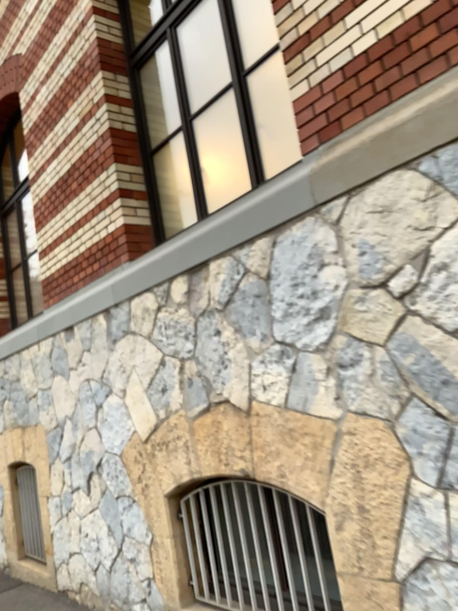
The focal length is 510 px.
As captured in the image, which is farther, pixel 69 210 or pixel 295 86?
pixel 69 210

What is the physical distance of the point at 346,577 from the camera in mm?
2209

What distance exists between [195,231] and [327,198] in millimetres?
998

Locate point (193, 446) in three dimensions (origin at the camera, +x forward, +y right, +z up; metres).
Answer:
(3.05, -0.21, -0.88)

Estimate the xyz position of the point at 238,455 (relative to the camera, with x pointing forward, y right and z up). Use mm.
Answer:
(2734, 57, -837)

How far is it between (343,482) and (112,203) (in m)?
2.79

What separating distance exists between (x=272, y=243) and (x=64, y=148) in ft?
9.50

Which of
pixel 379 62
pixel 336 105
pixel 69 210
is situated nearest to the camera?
pixel 379 62

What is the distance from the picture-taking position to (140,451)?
11.4ft

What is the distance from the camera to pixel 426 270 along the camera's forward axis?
1.91 m

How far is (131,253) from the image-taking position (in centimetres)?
386

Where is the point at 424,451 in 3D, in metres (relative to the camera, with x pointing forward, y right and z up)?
(1.93, 0.74, -0.57)

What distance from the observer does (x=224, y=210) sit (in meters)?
2.90

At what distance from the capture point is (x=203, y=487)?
309 centimetres

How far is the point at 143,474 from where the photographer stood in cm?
343

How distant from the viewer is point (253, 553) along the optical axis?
9.16ft

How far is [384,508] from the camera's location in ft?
6.77

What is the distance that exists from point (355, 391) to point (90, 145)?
124 inches

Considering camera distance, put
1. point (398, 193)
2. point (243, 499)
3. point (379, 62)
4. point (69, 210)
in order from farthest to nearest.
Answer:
1. point (69, 210)
2. point (243, 499)
3. point (379, 62)
4. point (398, 193)

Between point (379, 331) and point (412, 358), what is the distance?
6.9 inches

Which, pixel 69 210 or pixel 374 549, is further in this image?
pixel 69 210

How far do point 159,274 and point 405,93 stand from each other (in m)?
1.81

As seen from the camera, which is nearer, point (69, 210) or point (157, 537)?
point (157, 537)
